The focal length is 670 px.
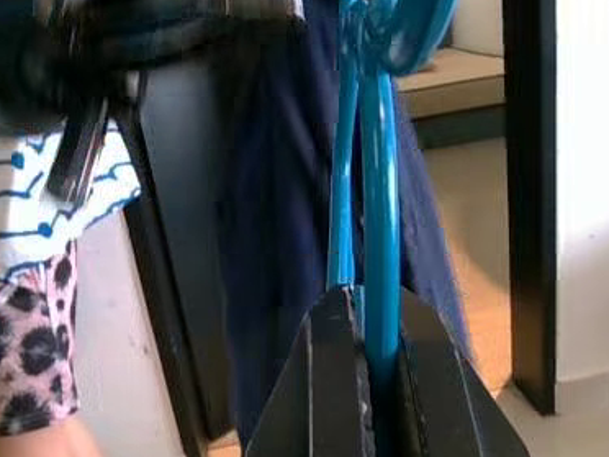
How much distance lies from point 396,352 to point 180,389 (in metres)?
1.22

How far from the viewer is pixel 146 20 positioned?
21.8 centimetres

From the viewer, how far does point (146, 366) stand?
4.004 feet

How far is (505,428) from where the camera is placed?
0.238 feet

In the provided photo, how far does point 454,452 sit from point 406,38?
0.04 m

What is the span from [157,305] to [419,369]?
114.7 cm

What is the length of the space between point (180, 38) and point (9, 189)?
61.1cm

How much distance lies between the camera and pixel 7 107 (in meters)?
0.23

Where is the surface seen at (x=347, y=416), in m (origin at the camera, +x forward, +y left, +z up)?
(0.070, -0.005, -0.020)

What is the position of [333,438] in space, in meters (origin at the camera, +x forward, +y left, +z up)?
(0.068, -0.003, -0.021)

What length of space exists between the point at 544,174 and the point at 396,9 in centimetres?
123.0

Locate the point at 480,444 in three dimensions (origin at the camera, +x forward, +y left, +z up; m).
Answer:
(0.070, -0.019, -0.023)

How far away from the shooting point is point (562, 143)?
3.972 ft

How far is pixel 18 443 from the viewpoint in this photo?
859 millimetres

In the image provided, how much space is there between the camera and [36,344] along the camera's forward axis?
0.83 m

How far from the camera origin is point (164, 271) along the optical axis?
118.8cm

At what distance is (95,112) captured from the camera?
237mm
